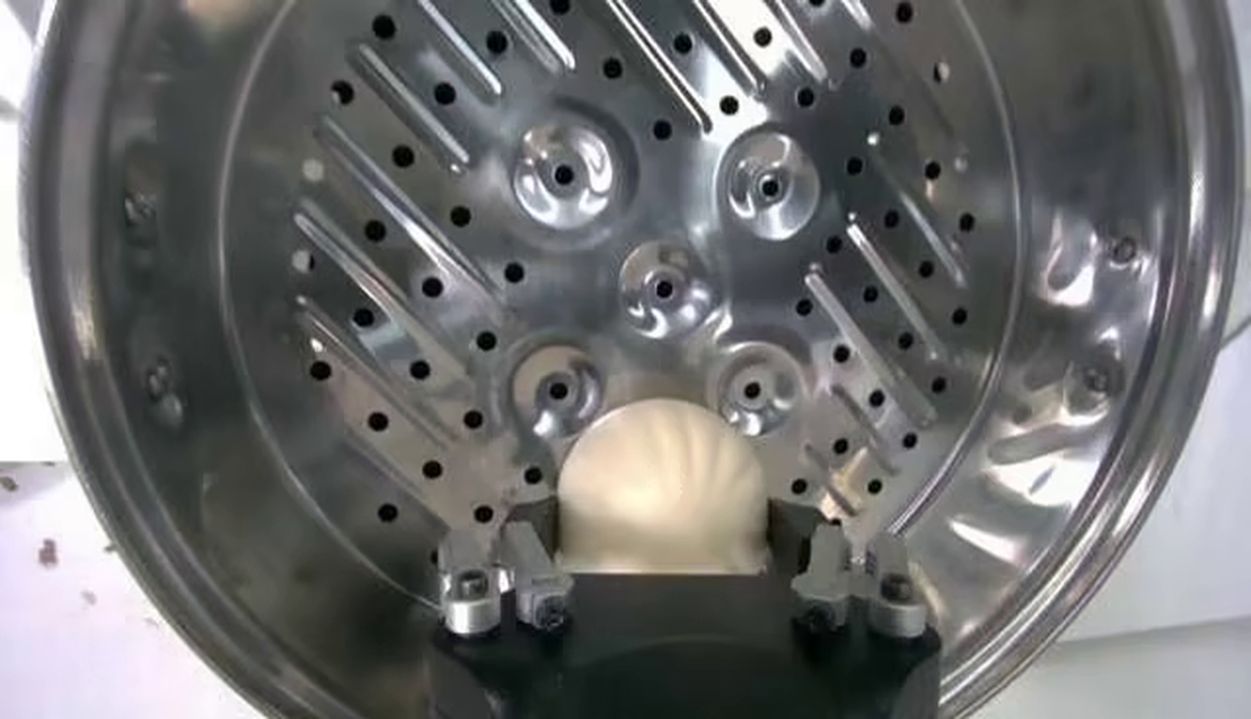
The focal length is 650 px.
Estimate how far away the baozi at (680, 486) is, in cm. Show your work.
Actual size ≈ 7.2 cm
Opposite edges: (560, 486), (765, 486)
Apparent size = 765 − 560 = 205 px
Depth = focal length × actual size ÷ apparent size = 650 × 7.2 ÷ 205 = 22.8 cm
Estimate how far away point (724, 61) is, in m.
0.21
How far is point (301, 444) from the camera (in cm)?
20.6
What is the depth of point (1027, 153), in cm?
23.3
